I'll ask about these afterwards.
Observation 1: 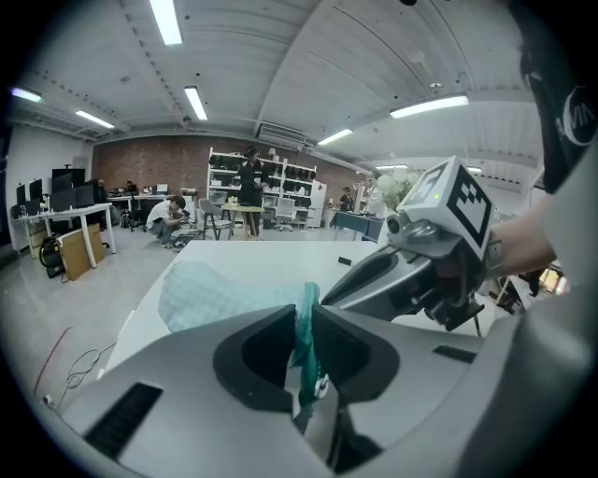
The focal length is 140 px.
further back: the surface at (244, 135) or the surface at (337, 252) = The surface at (244, 135)
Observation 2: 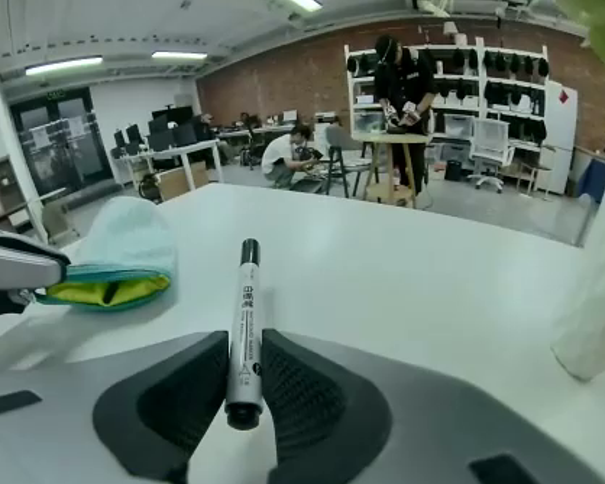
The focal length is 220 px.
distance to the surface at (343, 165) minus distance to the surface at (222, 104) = -3.02 meters
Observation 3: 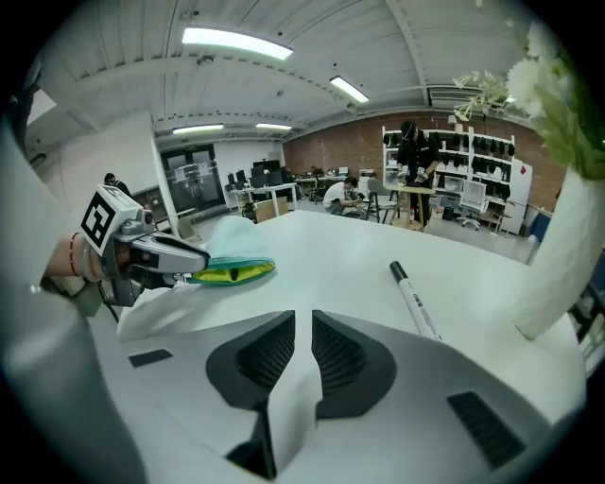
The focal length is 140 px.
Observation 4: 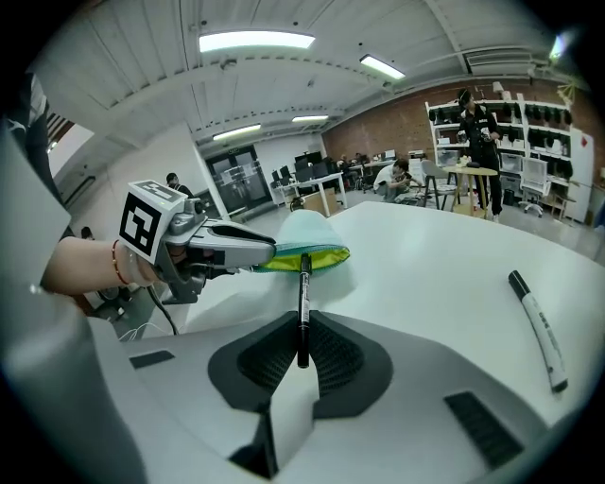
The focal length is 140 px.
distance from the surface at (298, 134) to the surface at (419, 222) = 6.28 meters
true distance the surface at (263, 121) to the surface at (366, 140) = 3.30 meters
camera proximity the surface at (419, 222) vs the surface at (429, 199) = The surface at (419, 222)
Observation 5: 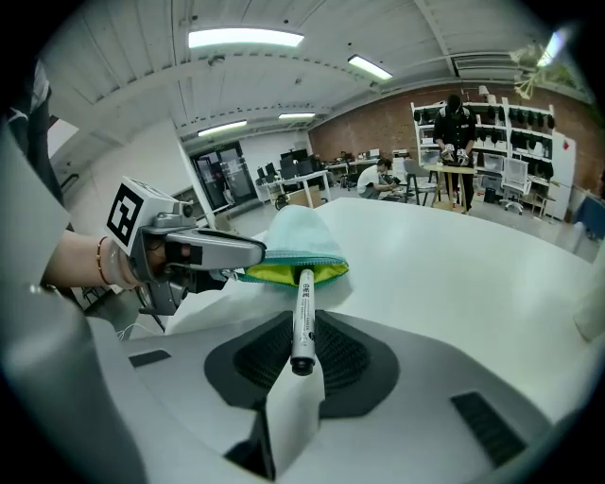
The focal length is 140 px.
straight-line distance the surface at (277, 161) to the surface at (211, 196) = 2.81 meters
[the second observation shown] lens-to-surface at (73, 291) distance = 0.14 meters
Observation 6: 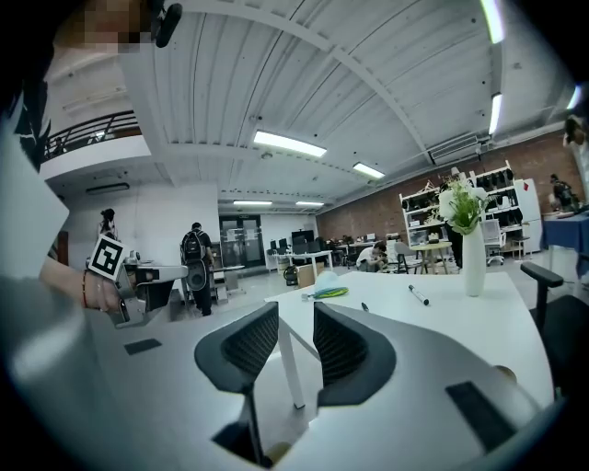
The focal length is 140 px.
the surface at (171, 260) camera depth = 2.47 meters
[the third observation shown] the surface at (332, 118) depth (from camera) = 3.79 meters
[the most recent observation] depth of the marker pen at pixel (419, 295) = 0.32 meters
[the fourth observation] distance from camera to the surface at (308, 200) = 2.63 meters
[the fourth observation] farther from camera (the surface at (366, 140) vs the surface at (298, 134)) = The surface at (298, 134)
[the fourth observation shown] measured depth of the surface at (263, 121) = 3.12 meters
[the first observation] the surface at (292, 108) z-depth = 2.42 meters
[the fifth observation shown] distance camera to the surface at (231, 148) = 4.32 meters
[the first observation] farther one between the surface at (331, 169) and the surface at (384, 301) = The surface at (331, 169)
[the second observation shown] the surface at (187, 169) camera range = 2.31 meters
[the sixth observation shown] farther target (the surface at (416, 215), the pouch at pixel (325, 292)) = The surface at (416, 215)
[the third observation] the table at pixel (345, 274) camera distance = 0.21 meters
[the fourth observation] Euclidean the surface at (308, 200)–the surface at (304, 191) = 1.29 meters
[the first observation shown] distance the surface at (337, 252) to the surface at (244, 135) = 4.65 meters
